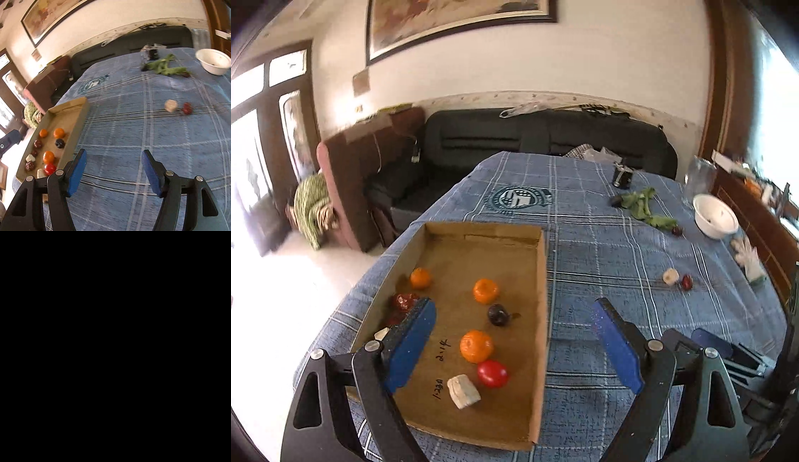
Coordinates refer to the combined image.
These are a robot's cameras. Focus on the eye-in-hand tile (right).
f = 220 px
<question>Which is the more faraway one, point column 514, row 219 or the glossy red tomato @ column 493, row 373?</question>
<answer>Point column 514, row 219</answer>
<question>Camera distance of point column 598, row 118?</question>
<answer>Approx. 1.183 m</answer>
<question>As seen in the photo, which lies farther from the camera: point column 507, row 348 or point column 460, row 401?</question>
<answer>Point column 507, row 348</answer>
<question>How far is point column 593, row 264 from where the picture was taken?</question>
<answer>Approx. 0.332 m</answer>
<question>What is the distance between the camera and point column 622, row 357?</question>
<answer>Approx. 0.072 m</answer>
